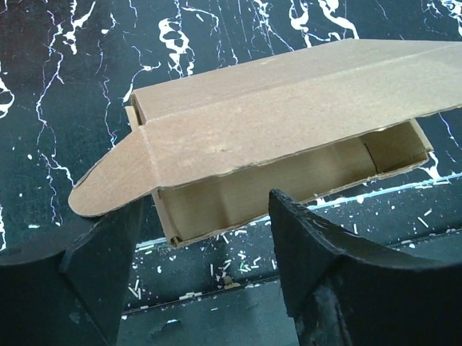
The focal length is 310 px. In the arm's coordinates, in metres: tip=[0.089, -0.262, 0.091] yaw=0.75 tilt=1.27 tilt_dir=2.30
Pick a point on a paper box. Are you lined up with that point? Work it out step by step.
Paper box: pixel (270, 139)
Spot straight below the gripper: (203, 197)
Offset right in the image ~ 0.018 m
Offset up in the image ~ 0.005 m
Image right, in the arm's axes = (cos(yaw), sin(yaw)) = (cos(0.75), sin(0.75)) = (0.732, 0.682)
Image up, in the arm's axes = (-sin(yaw), cos(yaw)) = (-0.682, 0.732)
Move = offset right * image right + offset up * image up = 0.018 * (0.732, 0.682) + 0.005 * (-0.682, 0.732) = (0.010, 0.016) m
New position = tip + move = (0.089, -0.262) + (0.010, 0.016) = (0.099, -0.246) m
Length of the move = sqrt(0.010**2 + 0.016**2) = 0.019 m
Lined up (within 0.02 m)? 0.019 < 0.02, so yes
